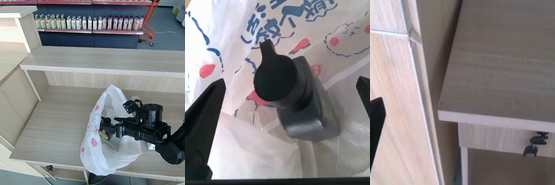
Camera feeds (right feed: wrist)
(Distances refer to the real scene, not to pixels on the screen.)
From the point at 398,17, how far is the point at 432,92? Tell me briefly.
Around 177 millimetres, point to point.
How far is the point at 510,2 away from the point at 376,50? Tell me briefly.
~330 millimetres
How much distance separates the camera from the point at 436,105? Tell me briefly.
The camera is 556 millimetres from the point at 436,105.
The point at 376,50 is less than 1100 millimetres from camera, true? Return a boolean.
True
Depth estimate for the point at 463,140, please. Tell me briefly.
I'd say 547 millimetres.
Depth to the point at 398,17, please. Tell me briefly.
It's roughly 375 millimetres from the lens.
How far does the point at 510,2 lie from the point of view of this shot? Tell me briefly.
It's about 630 millimetres away.
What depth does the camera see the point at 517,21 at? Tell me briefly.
That's 589 millimetres.
